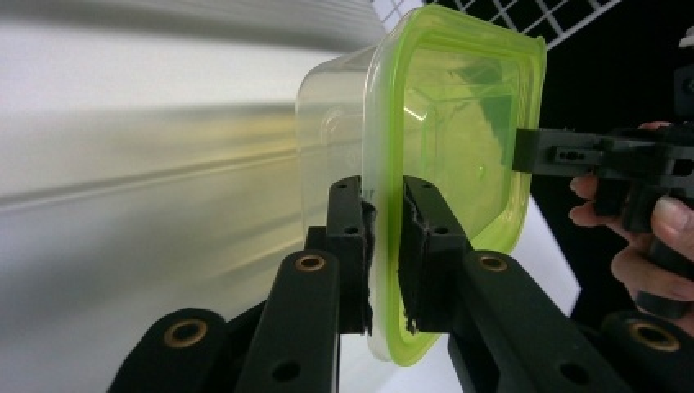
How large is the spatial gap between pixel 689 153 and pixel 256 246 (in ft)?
0.717

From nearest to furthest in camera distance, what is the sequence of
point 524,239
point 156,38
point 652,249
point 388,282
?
point 388,282
point 156,38
point 652,249
point 524,239

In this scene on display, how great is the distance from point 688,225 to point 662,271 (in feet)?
0.146

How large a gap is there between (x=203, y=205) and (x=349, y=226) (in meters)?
0.128

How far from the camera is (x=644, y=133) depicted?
0.212 meters

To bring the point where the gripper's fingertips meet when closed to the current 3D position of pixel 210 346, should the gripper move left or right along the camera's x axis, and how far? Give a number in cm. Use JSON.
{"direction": "left", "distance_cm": 3.0}

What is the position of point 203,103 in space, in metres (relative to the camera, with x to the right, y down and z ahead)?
(-0.077, -0.050, 0.191)

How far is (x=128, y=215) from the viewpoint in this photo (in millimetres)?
159

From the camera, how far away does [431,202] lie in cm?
9.1

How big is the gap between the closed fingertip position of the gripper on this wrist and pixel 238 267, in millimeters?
100

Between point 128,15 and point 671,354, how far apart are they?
0.779 ft

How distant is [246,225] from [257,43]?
0.125 meters

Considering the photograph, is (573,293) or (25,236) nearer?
(25,236)

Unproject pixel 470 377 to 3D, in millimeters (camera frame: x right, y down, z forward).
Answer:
(23, 34, 67)

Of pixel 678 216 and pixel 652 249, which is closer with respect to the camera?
pixel 678 216

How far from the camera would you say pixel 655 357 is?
2.03 inches

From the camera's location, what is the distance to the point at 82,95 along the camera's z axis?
15.3 centimetres

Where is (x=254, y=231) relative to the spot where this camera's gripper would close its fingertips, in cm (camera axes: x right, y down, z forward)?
(-6.1, 1.2, 8.3)

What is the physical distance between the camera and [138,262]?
154 millimetres

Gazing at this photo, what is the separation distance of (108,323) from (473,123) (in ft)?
0.644

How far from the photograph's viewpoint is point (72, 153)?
142 mm

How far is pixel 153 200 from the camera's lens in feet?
0.553

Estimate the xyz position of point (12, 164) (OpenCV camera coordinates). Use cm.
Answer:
(-12.2, -1.2, 12.9)

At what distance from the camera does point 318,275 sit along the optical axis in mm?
67

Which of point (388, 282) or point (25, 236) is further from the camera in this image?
point (25, 236)

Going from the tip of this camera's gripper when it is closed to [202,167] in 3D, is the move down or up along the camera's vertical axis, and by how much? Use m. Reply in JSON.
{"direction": "up", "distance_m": 0.023}

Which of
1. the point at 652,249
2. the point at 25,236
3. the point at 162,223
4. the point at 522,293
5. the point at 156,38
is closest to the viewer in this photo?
the point at 522,293
